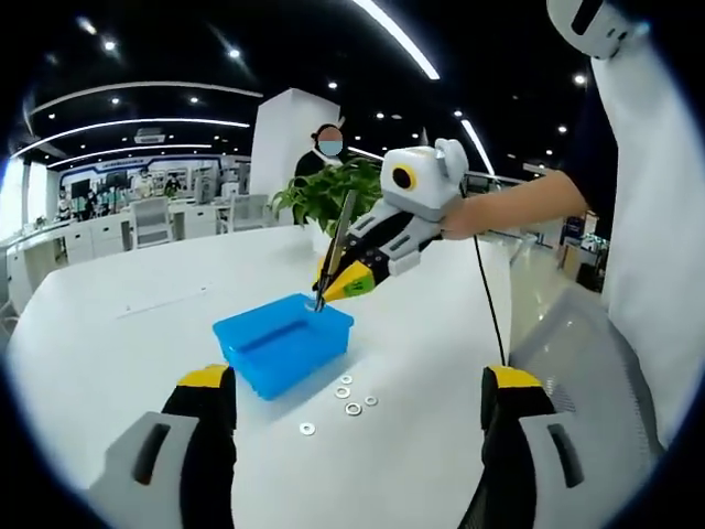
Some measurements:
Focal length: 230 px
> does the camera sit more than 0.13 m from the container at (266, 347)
Yes.
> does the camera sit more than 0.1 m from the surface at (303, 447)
Yes.
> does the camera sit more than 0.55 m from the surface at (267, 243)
Yes.
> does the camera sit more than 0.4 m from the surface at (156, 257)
Yes.
